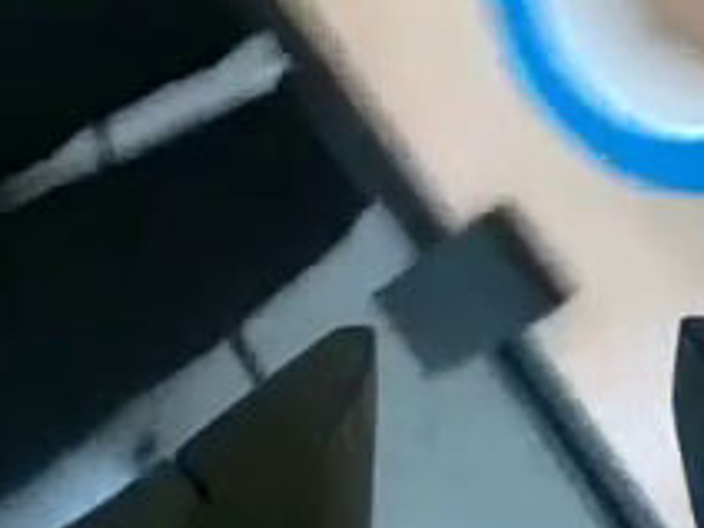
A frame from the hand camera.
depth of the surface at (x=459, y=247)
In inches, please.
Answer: Around 9.1 in
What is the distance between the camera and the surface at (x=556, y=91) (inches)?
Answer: Around 6.5 in
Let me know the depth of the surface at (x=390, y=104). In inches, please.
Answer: Around 9.2 in
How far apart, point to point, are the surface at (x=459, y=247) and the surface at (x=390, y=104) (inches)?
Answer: Around 1.4 in
